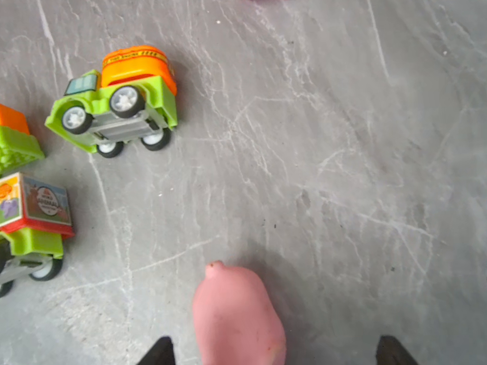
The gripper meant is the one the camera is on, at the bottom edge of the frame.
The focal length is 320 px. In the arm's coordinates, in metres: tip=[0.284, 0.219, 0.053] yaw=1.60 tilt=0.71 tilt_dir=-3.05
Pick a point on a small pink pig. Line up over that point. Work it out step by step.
Small pink pig: at (241, 336)
Going straight down, the gripper lands at: (281, 339)
Offset right in the image ≈ -0.014 m
Offset up in the image ≈ 0.001 m
Image right, in the arm's axes = (cos(yaw), sin(yaw)) = (cos(1.60), sin(1.60)) = (-0.029, 1.000)
Image up, in the arm's axes = (-sin(yaw), cos(yaw)) = (-1.000, -0.029)
Move = offset right * image right + offset up * image up = -0.014 * (-0.029, 1.000) + 0.001 * (-1.000, -0.029) = (-0.001, -0.014) m
Target = tip + move = (0.284, 0.219) + (-0.001, -0.014) = (0.283, 0.205) m
Distance to move = sqrt((-0.001)^2 + (-0.014)^2) = 0.014 m
Already lined up (within 0.02 m)? 0.014 < 0.02, so yes
